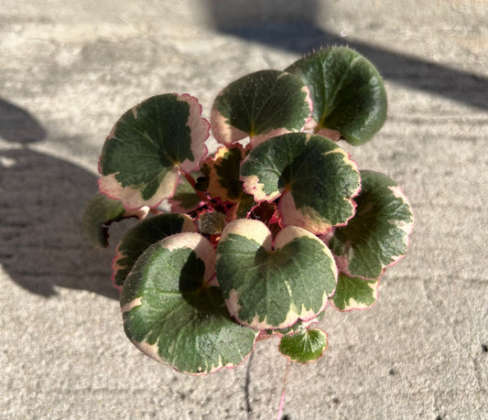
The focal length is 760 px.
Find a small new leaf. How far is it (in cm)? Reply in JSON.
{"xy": [304, 345], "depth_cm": 24.3}
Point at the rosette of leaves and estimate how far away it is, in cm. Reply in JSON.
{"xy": [248, 212], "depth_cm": 22.3}
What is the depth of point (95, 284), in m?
0.291
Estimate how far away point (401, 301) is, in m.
0.284
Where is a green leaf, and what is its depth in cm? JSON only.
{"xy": [181, 308], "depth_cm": 20.9}
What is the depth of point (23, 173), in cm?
32.2
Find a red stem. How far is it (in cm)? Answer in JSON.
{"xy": [194, 186], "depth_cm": 24.6}
